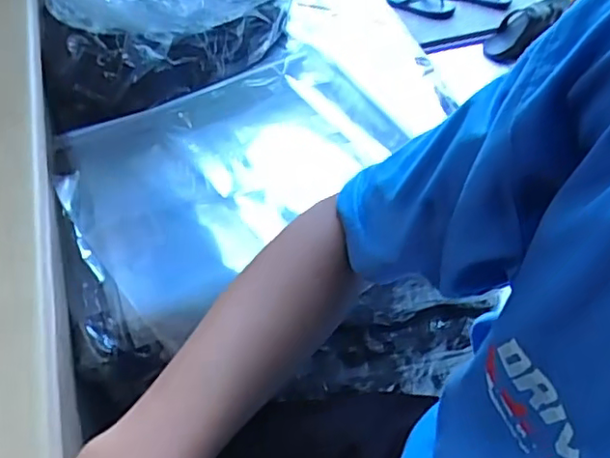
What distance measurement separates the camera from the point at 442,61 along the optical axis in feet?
6.21

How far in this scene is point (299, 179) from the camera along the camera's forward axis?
67.1 centimetres

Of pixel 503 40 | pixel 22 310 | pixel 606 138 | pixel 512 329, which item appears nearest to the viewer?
pixel 606 138

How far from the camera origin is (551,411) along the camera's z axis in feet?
0.89

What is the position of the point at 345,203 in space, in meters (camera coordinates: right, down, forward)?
(0.025, -0.016, 0.379)

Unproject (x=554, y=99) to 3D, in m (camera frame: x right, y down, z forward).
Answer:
(0.106, -0.055, 0.261)

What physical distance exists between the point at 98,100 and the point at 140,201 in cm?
14.6

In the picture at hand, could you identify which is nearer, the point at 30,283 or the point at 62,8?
the point at 30,283

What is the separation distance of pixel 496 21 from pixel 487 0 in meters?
0.14

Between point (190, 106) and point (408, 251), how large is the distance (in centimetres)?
44.5

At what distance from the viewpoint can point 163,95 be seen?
2.322ft

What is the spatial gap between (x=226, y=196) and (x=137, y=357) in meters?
0.18

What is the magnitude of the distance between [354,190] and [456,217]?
81mm

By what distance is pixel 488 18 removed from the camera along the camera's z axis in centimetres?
191.5

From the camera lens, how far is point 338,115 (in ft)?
2.37

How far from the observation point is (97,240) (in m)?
0.63

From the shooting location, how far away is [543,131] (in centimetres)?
27.2

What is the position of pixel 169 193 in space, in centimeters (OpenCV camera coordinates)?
(-14.3, -3.7, 64.8)

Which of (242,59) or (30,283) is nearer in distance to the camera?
(30,283)

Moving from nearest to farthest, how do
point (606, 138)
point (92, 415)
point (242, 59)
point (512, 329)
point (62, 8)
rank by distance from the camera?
point (606, 138), point (512, 329), point (92, 415), point (62, 8), point (242, 59)

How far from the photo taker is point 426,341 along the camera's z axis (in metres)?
0.70

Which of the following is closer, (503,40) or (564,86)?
(564,86)

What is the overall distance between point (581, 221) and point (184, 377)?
195mm
